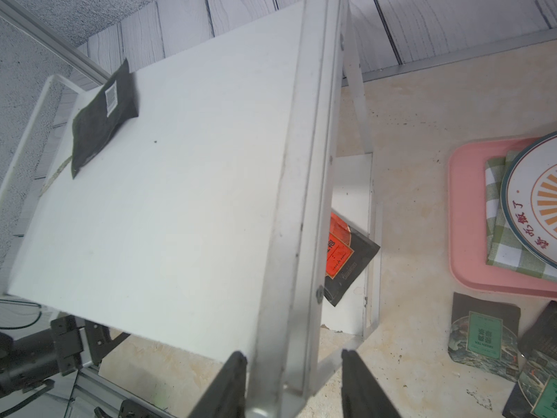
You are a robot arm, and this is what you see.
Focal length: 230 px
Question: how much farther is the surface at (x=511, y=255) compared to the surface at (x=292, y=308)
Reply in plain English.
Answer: Roughly 218 millimeters.

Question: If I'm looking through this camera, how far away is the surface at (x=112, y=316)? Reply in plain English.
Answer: I'd say 144 millimeters.

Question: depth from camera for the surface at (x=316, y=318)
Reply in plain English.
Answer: Its depth is about 90 millimeters.

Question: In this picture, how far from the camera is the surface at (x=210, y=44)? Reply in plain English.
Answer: Looks like 185 millimeters.

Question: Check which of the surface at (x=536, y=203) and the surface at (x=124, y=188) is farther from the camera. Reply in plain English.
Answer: The surface at (x=536, y=203) is more distant.

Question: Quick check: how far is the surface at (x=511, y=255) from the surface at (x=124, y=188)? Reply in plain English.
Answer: Approximately 447 millimeters.

